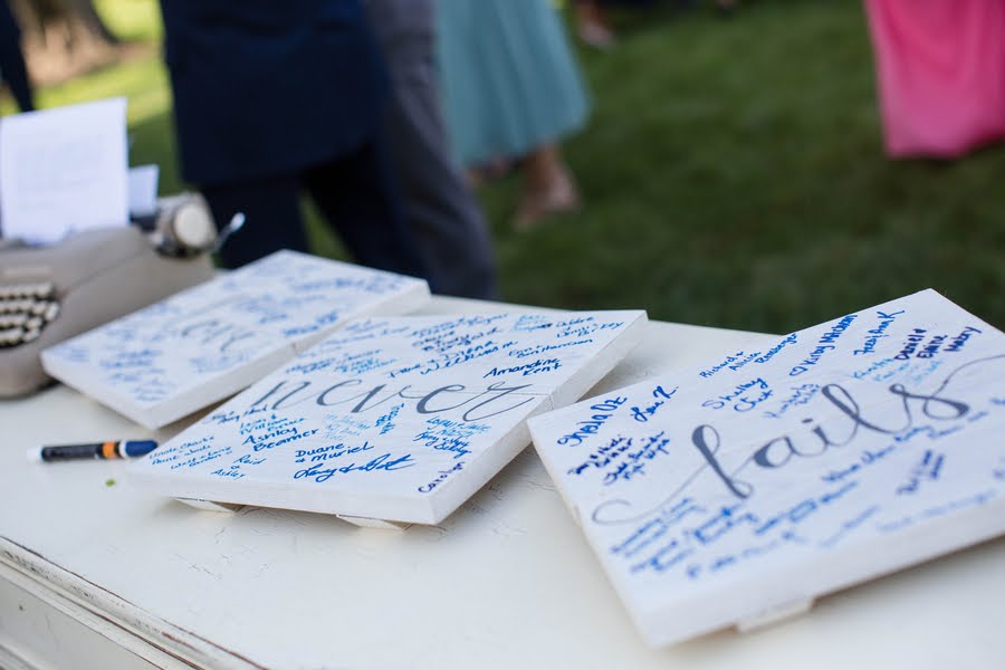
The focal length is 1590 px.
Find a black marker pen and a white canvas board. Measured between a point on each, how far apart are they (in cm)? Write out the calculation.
Black marker pen: at (93, 450), depth ~ 153.2 cm
White canvas board: at (393, 413), depth ~ 138.6 cm
Offset across the image ~ 30.2 cm
Depth offset = 153.2 - 138.6 = 14.6 cm
Distance = sqrt(offset across the image**2 + depth offset**2) = sqrt(30.2**2 + 14.6**2) = 33.5 cm
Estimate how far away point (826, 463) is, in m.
1.20
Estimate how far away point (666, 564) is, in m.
1.16
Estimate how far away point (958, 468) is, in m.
1.17
